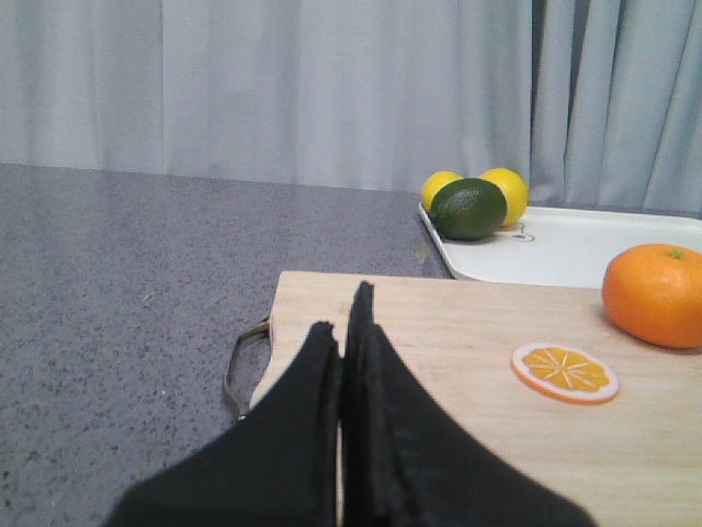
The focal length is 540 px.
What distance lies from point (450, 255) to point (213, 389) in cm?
30.0

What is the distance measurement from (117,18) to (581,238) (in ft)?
2.049

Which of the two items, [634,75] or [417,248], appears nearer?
[417,248]

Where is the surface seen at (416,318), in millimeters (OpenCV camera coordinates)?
(43, 53, 357)

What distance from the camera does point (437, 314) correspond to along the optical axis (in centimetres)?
36.7

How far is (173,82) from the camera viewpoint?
71.0 centimetres

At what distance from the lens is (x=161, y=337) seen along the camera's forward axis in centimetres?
34.0

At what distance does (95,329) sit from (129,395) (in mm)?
81

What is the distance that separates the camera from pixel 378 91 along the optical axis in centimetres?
73.5

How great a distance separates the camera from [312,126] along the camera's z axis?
0.744m

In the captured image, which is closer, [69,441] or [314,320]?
[69,441]

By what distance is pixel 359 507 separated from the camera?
0.251 feet

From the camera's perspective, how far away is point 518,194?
1.995 feet

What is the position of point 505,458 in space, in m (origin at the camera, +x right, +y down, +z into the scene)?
(0.067, 0.096, 0.238)

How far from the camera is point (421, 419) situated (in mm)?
76

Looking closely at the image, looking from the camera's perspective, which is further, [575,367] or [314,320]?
[314,320]

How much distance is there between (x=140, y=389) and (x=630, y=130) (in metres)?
0.747

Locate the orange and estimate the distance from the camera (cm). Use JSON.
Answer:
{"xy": [657, 292], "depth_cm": 33.6}
